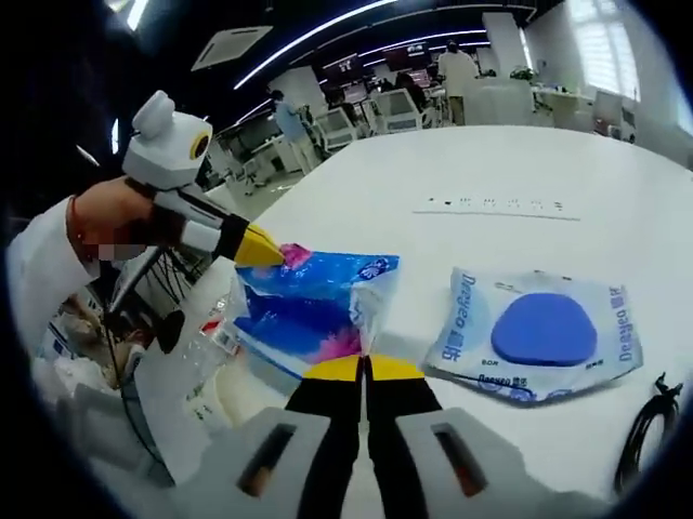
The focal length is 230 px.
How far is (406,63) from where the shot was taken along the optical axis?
2209 millimetres

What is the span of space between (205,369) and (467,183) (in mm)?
524

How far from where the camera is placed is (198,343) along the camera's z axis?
22.3cm

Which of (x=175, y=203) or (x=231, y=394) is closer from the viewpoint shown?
(x=175, y=203)

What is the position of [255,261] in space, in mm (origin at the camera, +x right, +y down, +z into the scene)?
(-92, 8, 186)

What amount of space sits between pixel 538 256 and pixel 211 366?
43.2cm

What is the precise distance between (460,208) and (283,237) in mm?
347

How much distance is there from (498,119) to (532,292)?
1345 millimetres

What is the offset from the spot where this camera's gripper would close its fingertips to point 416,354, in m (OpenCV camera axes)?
(0.042, 0.040, 0.066)

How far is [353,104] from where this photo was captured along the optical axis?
9.233ft

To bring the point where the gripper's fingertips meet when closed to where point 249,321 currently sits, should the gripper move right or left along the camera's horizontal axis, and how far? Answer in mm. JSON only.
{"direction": "left", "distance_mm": 111}

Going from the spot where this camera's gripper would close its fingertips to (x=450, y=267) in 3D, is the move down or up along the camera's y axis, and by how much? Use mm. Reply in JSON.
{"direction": "up", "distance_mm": 36}

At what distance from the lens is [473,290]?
20.1cm

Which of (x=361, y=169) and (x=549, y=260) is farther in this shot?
(x=361, y=169)

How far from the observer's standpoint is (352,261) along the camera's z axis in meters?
0.179

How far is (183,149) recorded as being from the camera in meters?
0.130

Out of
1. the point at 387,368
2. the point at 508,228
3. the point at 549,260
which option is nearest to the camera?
the point at 387,368

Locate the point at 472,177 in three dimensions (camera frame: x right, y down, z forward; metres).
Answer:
(0.226, -0.147, 0.397)

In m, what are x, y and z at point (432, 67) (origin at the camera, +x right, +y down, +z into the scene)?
(0.971, -2.436, 2.153)

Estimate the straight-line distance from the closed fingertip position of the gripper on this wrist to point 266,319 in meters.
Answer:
0.102

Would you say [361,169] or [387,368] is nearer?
[387,368]

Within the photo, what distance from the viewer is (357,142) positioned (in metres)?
0.942

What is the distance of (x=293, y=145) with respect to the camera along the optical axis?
3.246 meters

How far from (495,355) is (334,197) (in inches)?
18.34

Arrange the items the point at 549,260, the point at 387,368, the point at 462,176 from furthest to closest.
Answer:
the point at 462,176 > the point at 549,260 > the point at 387,368

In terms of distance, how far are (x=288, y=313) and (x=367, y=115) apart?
143.78 inches

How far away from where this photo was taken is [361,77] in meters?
2.572
